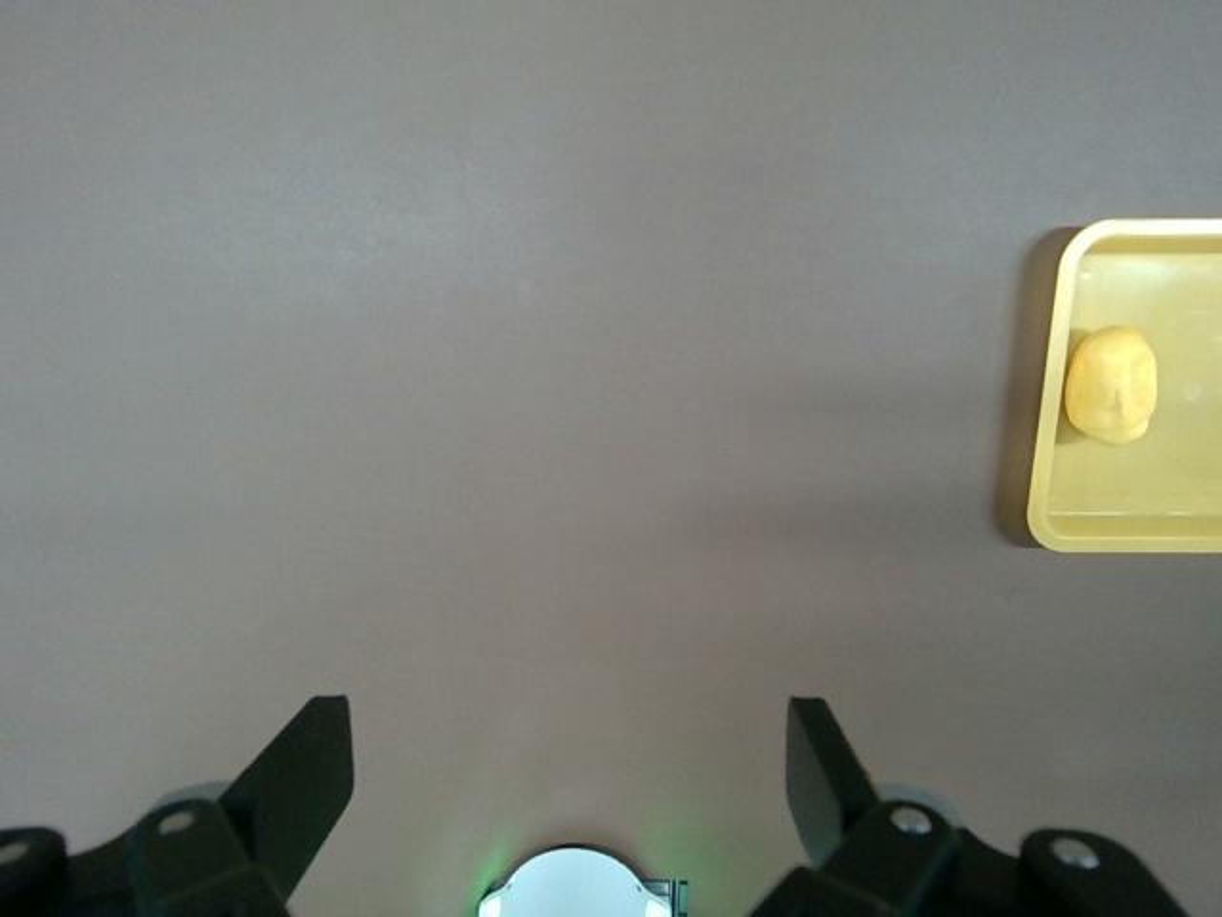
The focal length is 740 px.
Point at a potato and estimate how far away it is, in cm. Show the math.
Pixel: (1114, 371)
Opposite edges: (1111, 327), (1111, 444)
Size in the image = 444 − 327 = 117 px
Physical size ≈ 9.2 cm
Distance = focal length × physical size ÷ size in the image = 740 × 9.2 ÷ 117 = 58.2 cm
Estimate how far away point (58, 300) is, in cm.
61.8
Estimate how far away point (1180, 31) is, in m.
0.542
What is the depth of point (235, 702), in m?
0.694
